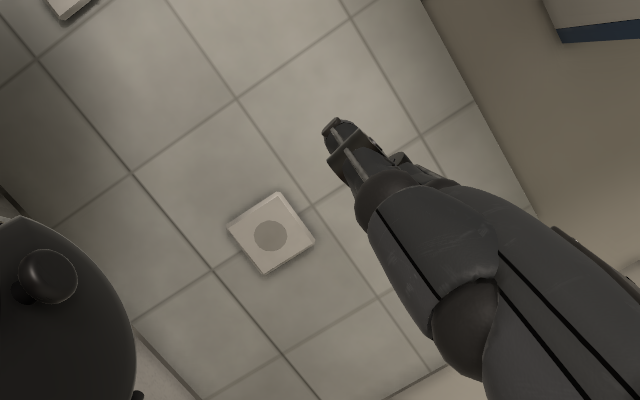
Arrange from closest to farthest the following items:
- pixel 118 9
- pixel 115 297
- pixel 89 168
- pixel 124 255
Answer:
pixel 115 297
pixel 118 9
pixel 89 168
pixel 124 255

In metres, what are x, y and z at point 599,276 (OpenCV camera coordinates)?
(0.045, 0.012, 0.071)

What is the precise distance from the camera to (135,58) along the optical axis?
0.47m

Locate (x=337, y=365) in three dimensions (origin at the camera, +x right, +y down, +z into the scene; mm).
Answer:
(24, 223, 596)

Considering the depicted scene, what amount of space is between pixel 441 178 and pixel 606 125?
0.50 metres

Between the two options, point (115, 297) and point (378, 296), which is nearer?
point (115, 297)

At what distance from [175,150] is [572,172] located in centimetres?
46.9

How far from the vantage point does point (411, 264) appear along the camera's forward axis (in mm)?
87

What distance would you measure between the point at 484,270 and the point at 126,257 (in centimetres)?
53.3

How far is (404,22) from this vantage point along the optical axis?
0.47 meters

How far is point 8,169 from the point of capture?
0.50m

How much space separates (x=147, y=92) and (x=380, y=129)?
10.23 inches

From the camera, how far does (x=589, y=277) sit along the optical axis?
70mm

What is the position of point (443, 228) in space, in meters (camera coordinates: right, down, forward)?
(0.024, 0.006, 0.087)

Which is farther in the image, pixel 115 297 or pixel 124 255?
pixel 124 255

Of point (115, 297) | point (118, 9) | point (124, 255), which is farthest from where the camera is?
point (124, 255)

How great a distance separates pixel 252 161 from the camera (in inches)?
20.00

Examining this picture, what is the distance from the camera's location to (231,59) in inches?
18.65

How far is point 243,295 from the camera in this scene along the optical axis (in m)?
0.56

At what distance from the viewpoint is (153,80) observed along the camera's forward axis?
477mm

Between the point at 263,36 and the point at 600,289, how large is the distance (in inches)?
17.86

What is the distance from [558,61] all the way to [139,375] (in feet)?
2.01
